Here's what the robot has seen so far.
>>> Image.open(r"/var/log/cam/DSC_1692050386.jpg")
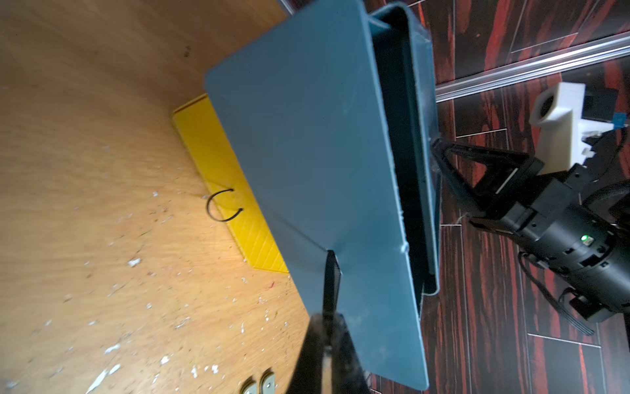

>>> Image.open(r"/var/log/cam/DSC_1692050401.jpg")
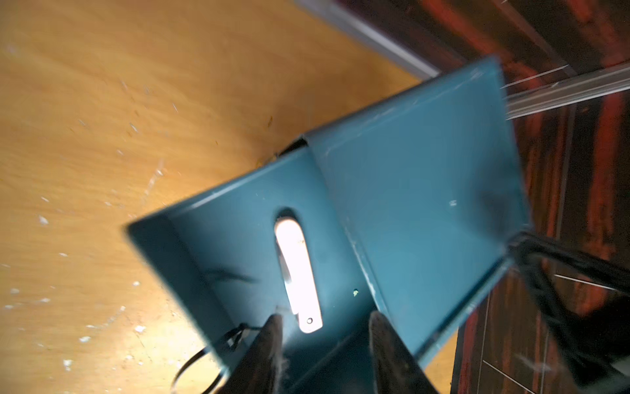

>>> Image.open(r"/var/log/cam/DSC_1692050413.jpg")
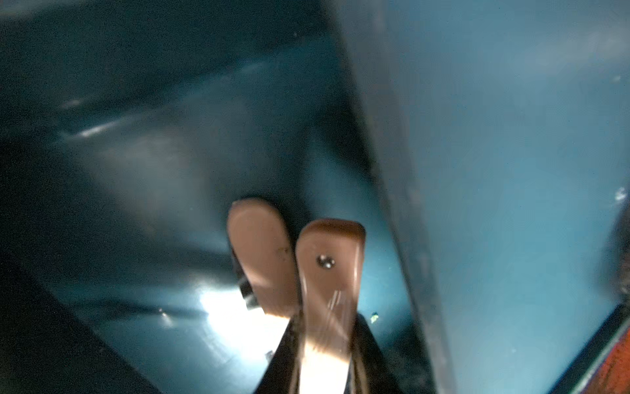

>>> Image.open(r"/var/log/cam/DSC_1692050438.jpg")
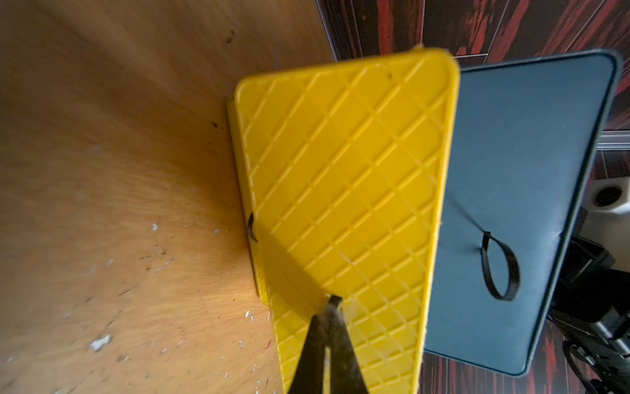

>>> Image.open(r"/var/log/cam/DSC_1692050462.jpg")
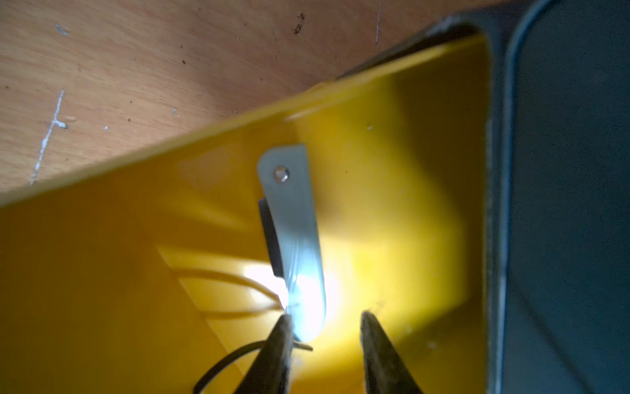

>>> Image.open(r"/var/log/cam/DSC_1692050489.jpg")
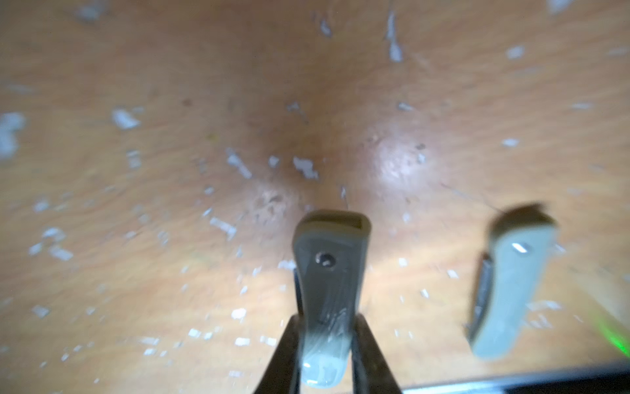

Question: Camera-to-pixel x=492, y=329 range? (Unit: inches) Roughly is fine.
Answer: ~5 inches

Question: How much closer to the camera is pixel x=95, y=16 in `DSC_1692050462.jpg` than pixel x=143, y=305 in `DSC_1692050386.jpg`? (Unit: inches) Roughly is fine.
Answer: 3 inches

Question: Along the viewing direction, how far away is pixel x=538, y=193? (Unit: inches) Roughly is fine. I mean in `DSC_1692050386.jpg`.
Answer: ~7 inches

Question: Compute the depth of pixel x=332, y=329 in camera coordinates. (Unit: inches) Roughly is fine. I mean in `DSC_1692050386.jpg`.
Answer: ~3 inches

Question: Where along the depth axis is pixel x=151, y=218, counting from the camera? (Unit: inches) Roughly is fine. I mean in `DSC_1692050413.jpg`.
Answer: ~3 inches

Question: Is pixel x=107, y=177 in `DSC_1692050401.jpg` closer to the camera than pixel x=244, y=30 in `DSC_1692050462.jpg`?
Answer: No

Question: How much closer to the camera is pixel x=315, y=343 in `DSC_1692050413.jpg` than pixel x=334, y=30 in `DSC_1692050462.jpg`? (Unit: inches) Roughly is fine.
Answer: 3 inches

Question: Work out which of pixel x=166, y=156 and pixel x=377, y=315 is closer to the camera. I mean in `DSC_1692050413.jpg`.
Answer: Pixel x=166, y=156

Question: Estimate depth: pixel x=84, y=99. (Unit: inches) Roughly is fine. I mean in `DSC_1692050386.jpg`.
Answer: ~7 inches

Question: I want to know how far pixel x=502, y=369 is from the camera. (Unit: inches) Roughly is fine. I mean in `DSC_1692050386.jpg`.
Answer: ~20 inches

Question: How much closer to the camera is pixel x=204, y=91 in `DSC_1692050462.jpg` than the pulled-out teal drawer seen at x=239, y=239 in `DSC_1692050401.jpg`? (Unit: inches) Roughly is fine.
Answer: 1 inch

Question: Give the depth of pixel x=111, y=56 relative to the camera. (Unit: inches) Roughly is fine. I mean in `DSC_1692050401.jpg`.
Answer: ~10 inches

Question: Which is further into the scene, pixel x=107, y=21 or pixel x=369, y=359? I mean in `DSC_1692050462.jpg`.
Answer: Pixel x=107, y=21

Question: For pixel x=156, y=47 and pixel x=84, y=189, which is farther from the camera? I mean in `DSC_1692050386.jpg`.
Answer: Pixel x=156, y=47

